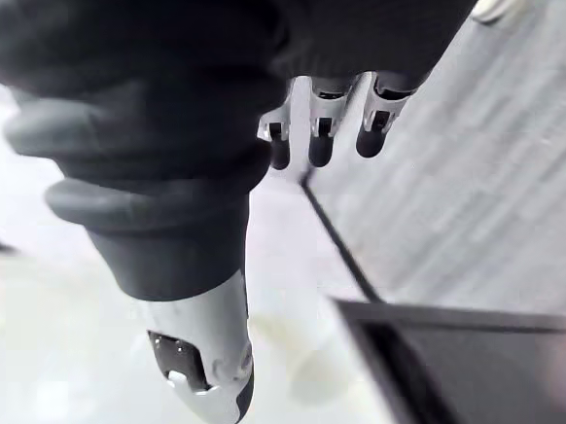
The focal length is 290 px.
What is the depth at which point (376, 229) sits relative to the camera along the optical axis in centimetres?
94.7

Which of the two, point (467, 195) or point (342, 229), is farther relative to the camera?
point (342, 229)

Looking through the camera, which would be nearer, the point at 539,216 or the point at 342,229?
the point at 539,216

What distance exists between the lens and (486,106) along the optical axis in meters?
0.72

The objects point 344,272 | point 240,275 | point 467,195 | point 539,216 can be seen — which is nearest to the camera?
point 240,275

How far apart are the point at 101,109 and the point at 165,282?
3.4 cm

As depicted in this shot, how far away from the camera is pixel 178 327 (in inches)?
2.58

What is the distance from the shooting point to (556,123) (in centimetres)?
59.2

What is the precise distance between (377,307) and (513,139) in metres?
0.67

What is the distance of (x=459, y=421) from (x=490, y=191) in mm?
661

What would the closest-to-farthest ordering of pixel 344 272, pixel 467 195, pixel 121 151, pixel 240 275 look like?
pixel 121 151
pixel 240 275
pixel 467 195
pixel 344 272

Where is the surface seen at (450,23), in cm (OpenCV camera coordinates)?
(3.6, -4.1, 6.4)

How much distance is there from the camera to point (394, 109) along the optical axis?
14.0 cm

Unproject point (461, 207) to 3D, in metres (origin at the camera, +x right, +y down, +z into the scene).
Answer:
(0.443, -0.011, 0.730)

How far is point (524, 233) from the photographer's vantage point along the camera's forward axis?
608mm

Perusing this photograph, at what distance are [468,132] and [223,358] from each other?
0.86m

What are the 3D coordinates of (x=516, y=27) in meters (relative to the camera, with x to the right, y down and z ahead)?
(0.543, -0.428, 0.685)

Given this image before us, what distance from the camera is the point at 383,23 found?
0.06 metres

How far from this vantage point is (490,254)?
0.66 metres

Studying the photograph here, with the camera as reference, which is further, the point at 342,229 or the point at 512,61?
the point at 342,229

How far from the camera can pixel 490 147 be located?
69.6cm

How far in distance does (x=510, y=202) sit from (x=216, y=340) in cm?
76.8

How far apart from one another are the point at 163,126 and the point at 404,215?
0.91 meters
